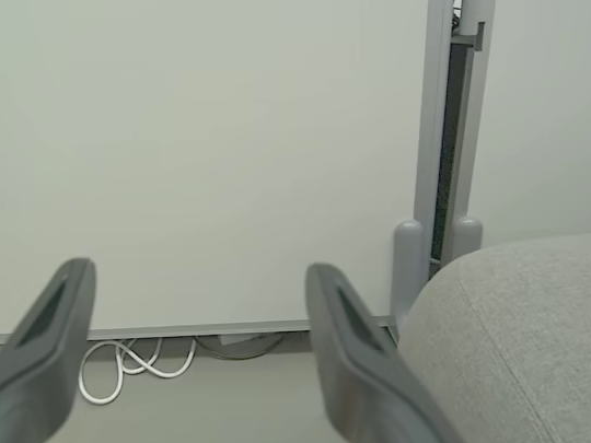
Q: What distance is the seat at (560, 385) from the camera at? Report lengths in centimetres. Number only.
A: 34
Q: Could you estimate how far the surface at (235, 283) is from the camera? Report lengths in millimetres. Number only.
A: 821
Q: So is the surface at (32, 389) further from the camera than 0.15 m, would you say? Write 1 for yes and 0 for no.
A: 0
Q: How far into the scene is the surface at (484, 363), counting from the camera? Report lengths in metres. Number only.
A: 0.39
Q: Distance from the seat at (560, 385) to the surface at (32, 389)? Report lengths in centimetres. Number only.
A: 34
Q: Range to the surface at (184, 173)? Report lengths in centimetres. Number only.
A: 74
